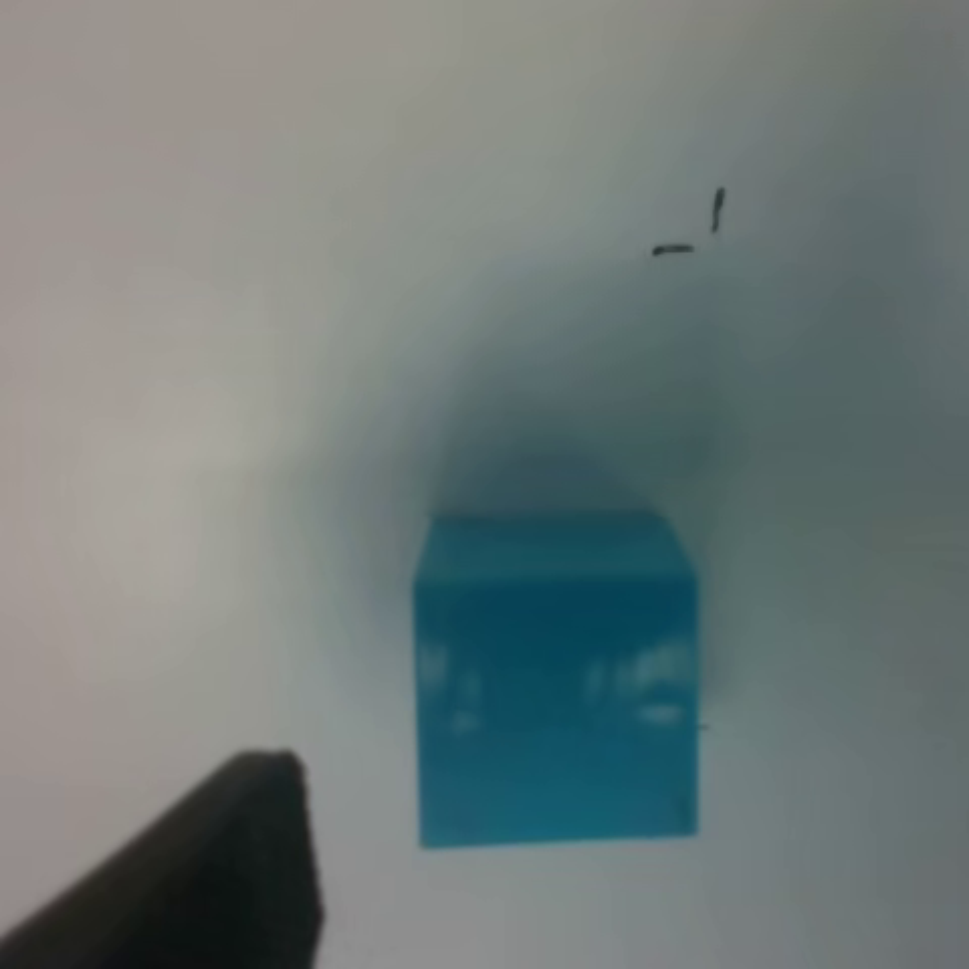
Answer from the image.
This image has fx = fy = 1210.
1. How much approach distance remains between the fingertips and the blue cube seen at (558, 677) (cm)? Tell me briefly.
Approx. 4.9 centimetres.
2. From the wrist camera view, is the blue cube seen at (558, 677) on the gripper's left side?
yes
